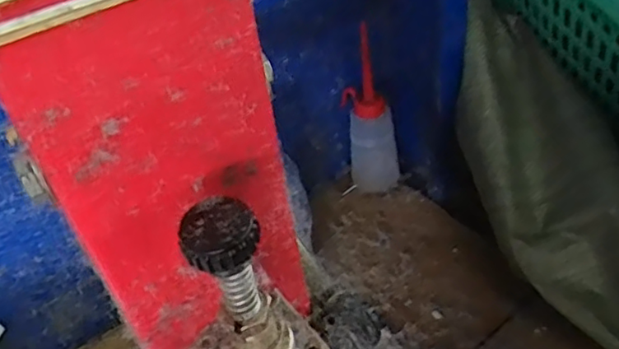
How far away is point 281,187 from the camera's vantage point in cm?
17.8

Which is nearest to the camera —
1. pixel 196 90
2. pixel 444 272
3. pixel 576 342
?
pixel 196 90

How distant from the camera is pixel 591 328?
0.460m

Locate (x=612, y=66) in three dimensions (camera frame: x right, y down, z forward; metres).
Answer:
(0.232, -0.083, 0.463)

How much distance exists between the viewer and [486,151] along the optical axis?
0.512 m

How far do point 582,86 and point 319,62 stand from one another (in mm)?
237

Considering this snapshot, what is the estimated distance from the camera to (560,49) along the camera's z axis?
51.8 cm

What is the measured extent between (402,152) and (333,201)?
0.096 meters

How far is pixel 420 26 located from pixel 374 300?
25.3 cm

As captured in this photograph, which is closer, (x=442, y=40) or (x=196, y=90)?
(x=196, y=90)

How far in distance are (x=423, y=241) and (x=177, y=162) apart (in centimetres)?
48.7

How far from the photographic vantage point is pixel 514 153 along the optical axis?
0.513 metres

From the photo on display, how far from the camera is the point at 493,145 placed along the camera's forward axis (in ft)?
1.668

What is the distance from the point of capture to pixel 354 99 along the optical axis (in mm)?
612

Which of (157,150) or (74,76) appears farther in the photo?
(157,150)

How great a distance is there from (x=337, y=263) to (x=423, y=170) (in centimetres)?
14.0

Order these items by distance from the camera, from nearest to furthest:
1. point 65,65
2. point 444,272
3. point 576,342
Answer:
point 65,65 → point 576,342 → point 444,272

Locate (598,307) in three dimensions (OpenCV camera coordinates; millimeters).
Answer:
(220, 101, 459)

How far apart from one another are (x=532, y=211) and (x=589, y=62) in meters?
0.129

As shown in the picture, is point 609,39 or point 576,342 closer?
point 609,39

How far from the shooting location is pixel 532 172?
507mm

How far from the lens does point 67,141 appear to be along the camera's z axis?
0.421 ft

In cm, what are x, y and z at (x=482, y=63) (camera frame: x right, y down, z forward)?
(15.1, -9.7, 52.6)
